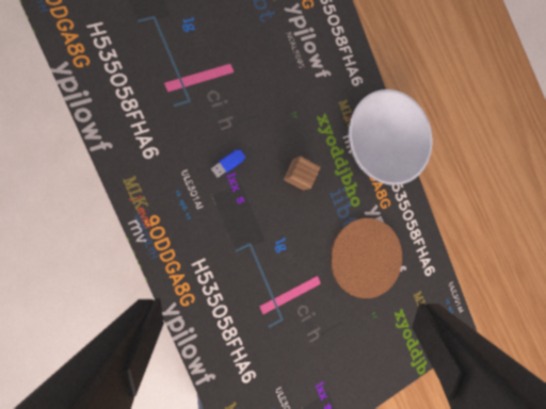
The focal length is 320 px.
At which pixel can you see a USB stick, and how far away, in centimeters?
(228,163), 36.0 centimeters

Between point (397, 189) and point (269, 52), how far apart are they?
0.788 ft

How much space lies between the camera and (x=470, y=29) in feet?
1.556

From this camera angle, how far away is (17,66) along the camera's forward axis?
2.850ft

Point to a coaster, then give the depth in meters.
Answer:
(366, 258), 0.407 meters

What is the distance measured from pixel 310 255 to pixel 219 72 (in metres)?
0.241

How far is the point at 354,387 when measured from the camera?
400 mm

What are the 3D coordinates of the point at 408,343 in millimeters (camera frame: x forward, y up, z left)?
(423, -185, -181)

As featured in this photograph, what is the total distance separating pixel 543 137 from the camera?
1.660 ft

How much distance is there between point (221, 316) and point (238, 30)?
1.094 ft

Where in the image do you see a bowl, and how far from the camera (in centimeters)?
[390, 137], 42.4 centimeters

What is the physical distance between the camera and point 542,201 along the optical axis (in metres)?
0.500

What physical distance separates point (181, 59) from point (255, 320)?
1.012 ft

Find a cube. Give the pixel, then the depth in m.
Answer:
[302, 173], 0.362 m

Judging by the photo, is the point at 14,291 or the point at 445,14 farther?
the point at 14,291

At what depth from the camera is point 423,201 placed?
0.439 metres

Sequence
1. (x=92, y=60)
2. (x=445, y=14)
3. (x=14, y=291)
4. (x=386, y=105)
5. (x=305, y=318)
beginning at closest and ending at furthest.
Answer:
(x=92, y=60), (x=305, y=318), (x=386, y=105), (x=445, y=14), (x=14, y=291)

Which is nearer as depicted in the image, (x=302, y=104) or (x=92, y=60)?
(x=92, y=60)

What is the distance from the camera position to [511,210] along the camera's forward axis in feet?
1.581

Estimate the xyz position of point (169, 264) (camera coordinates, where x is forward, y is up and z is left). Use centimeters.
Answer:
(34.5, -6.5, 11.3)

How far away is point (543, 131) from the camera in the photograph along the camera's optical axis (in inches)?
19.95
